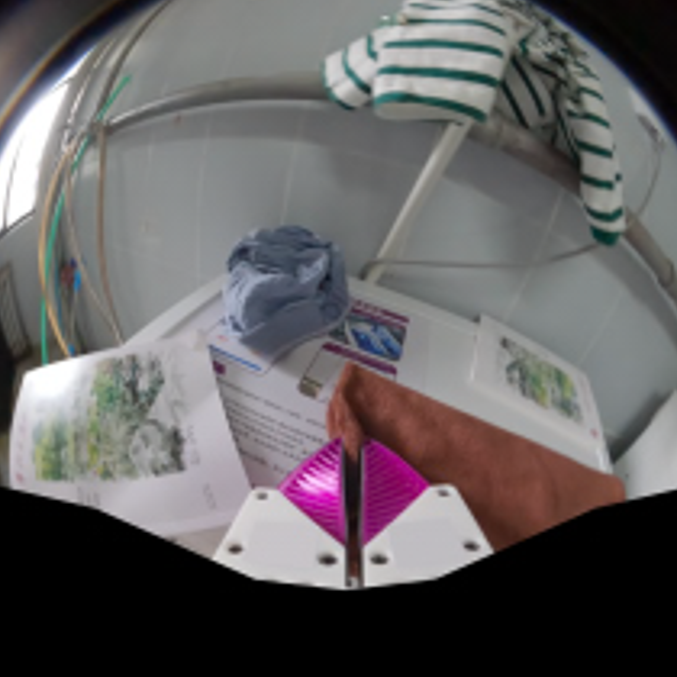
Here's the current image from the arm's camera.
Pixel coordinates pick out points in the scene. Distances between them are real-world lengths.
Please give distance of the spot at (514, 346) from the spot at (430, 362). Roughly 6.2 in
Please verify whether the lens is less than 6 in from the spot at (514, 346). No
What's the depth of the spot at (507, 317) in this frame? Roughly 15.6 in
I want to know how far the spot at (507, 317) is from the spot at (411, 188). Roughly 9.9 in
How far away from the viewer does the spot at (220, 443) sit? Roughly 6.6 in
